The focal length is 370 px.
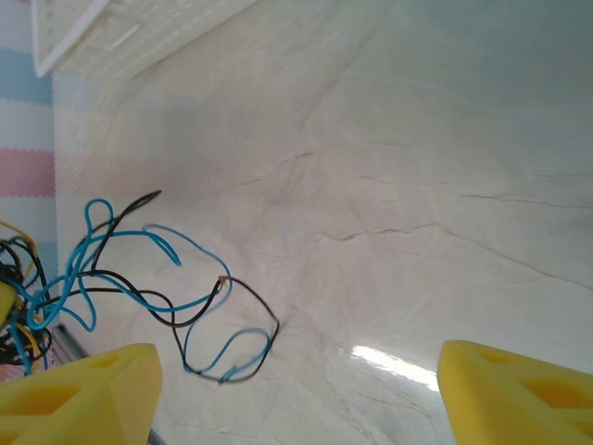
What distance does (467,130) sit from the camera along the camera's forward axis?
0.474 feet

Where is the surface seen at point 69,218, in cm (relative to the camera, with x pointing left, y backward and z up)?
(36.5, -59.1, 0.9)

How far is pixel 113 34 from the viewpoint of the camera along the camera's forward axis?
0.251 m

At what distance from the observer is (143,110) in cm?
36.5

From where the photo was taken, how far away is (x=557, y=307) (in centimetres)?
12.6

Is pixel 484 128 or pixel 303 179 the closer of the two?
pixel 484 128

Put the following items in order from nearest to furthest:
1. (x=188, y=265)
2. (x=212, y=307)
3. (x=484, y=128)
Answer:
(x=484, y=128) → (x=212, y=307) → (x=188, y=265)

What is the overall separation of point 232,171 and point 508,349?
7.68 inches

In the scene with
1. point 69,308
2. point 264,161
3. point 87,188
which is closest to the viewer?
point 264,161

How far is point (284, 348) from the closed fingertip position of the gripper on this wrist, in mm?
142

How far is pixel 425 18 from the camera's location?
15.4cm

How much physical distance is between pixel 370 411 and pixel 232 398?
0.128 m

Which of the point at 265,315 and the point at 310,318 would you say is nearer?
the point at 310,318

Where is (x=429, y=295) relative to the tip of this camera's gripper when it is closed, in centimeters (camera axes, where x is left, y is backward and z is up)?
(-5.9, -6.6, 0.4)

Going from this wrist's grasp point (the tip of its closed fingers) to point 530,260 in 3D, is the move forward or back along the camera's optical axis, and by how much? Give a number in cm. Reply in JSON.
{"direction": "forward", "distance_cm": 3.8}

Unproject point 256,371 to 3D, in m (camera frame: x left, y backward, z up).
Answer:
(0.025, -0.250, -0.102)

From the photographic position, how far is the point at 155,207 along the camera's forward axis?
0.354 m

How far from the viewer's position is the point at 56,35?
339 millimetres

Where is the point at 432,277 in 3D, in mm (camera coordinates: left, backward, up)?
(-61, -158, -23)

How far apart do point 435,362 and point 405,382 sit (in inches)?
0.78

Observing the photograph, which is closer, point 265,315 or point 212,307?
point 265,315

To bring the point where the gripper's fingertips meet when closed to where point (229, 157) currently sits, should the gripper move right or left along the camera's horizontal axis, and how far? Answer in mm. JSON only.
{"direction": "left", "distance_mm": 47}

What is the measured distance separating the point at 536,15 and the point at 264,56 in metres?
0.149

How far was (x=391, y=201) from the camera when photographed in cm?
17.0

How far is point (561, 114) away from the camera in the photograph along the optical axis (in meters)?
0.122

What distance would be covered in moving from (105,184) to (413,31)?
41.7 centimetres

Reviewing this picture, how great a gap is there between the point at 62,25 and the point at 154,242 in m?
0.223
